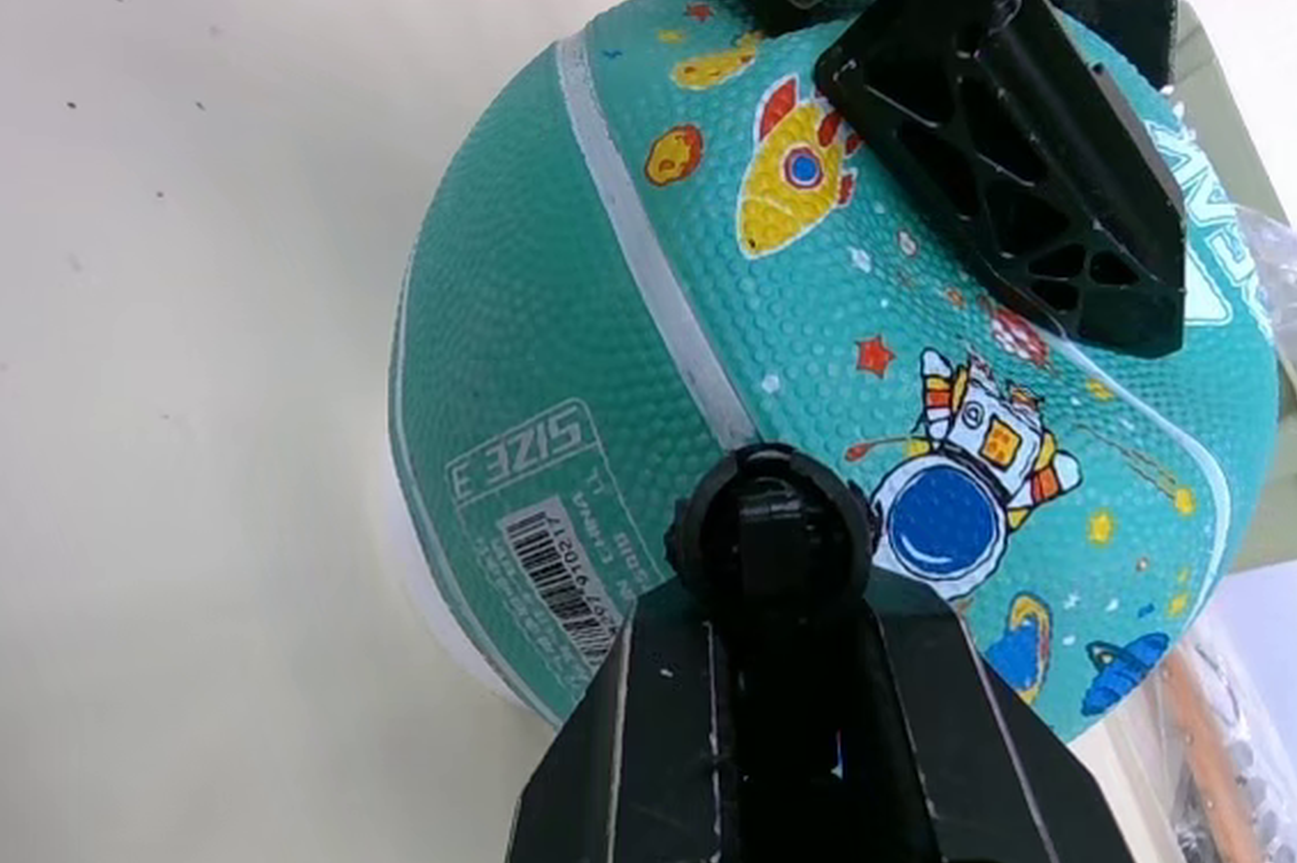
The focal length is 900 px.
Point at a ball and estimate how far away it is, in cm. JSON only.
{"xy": [669, 269], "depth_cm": 10.7}
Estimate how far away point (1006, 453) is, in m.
0.111
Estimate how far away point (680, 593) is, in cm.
8.8
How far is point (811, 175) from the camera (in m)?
0.109
